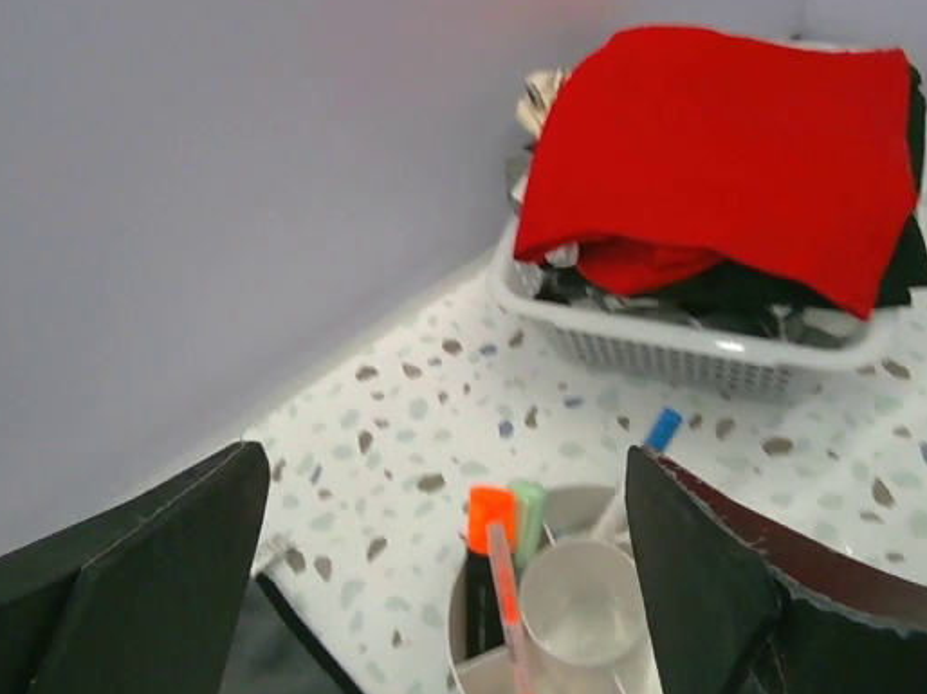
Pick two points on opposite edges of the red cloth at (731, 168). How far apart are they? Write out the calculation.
Actual span ~ 24.8 cm
Edge pixels: (537, 147), (916, 189)
Span in pixels = sqrt((916 - 537)**2 + (189 - 147)**2) = 381 px
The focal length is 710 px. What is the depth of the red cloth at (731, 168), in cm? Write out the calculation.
Distance = focal length * actual span / span in pixels = 710 * 24.8 / 381 = 46.2 cm
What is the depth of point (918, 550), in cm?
43.6
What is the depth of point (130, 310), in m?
0.503
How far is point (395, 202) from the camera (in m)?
0.598
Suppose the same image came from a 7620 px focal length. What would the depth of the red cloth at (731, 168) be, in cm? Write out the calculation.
Distance = focal length * actual span / span in pixels = 7620 * 24.8 / 381 = 496.0 cm
